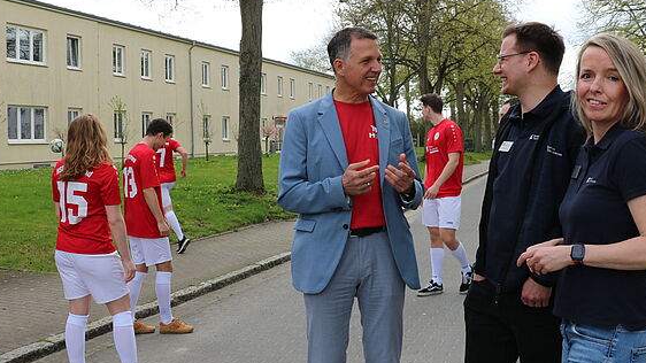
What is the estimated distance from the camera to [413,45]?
33.0m

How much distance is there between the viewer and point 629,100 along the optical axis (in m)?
2.50

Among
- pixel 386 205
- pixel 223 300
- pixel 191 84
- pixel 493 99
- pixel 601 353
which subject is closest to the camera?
pixel 601 353

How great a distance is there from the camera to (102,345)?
6435 millimetres

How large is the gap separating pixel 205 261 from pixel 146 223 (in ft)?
13.7

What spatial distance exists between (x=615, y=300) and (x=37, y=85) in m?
32.5

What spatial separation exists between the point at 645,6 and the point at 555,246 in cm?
2821

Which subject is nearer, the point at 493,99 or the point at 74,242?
the point at 74,242

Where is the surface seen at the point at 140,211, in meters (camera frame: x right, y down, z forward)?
(-1.72, 0.29, 6.58)

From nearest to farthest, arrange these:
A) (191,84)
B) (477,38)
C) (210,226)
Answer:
(210,226)
(477,38)
(191,84)

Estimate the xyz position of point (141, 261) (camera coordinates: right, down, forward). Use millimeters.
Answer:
(-1761, 776, 6762)

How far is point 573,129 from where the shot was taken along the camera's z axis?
297 centimetres

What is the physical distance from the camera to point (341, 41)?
3481mm

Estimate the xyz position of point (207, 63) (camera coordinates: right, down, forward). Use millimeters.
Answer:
(-7616, -7756, 46209)

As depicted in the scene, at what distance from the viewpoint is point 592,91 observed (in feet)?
8.35

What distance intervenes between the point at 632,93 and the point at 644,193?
373 millimetres

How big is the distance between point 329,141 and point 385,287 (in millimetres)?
763

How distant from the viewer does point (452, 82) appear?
43.4 m

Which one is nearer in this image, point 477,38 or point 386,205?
point 386,205

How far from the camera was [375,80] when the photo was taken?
139 inches

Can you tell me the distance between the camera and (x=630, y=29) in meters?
28.1

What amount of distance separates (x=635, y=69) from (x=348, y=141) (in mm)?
1418

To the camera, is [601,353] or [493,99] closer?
[601,353]
